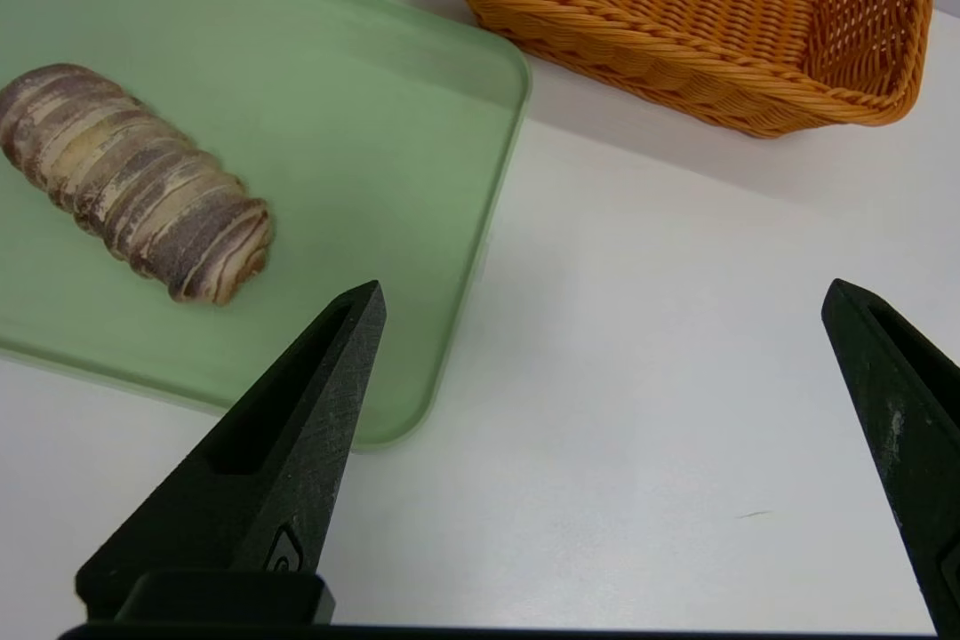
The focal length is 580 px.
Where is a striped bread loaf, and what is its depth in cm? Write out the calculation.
Pixel: (131, 181)
Edges: (17, 77), (247, 279)
Size in the image = √((247 − 17)² + (279 − 77)²) = 306 px
Real size ≈ 14.9 cm
Distance from the camera = focal length × real size ÷ size in the image = 580 × 14.9 ÷ 306 = 28.2 cm
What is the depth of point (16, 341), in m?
0.295
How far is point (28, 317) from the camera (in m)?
0.298
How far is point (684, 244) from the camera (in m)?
0.371
